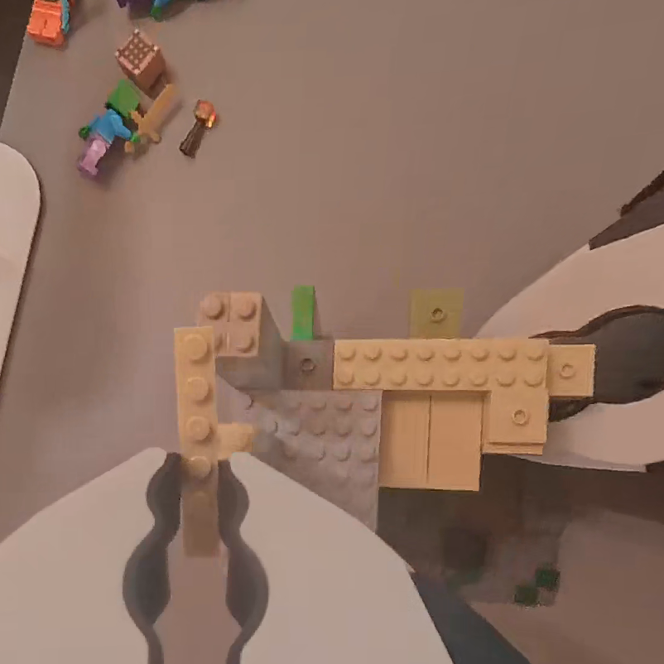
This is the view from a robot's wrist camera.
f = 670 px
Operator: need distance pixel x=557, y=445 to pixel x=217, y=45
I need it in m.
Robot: Estimated: 0.244 m.
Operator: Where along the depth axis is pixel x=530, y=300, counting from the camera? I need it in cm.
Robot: It's about 25.6 cm away.
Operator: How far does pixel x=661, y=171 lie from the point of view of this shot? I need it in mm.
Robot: Somewhere near 338 mm.
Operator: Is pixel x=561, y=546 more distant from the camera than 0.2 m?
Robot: Yes.
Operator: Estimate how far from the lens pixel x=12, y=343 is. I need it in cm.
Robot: The camera is 32.8 cm from pixel x=12, y=343.
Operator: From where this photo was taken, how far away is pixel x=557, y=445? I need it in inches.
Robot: That's 9.8 in.
